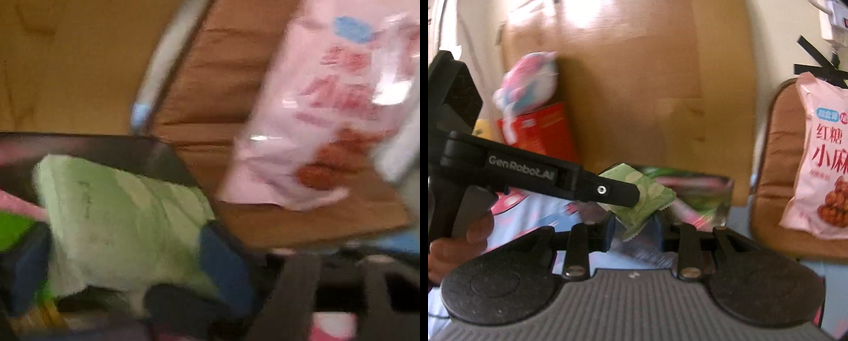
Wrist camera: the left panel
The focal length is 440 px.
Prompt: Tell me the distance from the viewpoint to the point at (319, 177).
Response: 41.6 centimetres

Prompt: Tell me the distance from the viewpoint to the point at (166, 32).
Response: 35.0 centimetres

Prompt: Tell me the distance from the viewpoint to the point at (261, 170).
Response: 40.5 centimetres

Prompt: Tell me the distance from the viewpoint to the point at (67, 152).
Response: 25.1 centimetres

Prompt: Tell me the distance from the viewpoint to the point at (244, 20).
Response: 35.9 centimetres

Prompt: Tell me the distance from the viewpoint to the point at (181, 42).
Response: 36.0 centimetres

